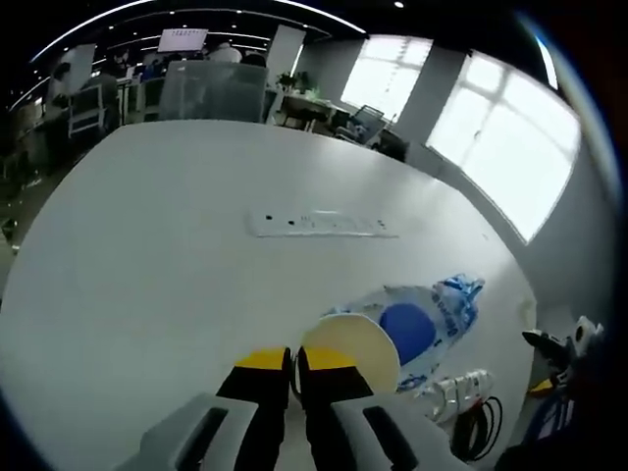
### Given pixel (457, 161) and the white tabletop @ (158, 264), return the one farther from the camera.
pixel (457, 161)

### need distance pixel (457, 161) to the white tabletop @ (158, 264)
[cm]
266.0 centimetres

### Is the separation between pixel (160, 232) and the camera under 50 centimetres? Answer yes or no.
yes

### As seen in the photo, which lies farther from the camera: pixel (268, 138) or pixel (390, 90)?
pixel (390, 90)

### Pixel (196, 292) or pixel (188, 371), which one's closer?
pixel (188, 371)

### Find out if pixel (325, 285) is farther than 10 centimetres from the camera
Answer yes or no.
yes

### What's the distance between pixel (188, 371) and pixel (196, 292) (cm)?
8.9 centimetres

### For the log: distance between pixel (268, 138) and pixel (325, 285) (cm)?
48.6 centimetres

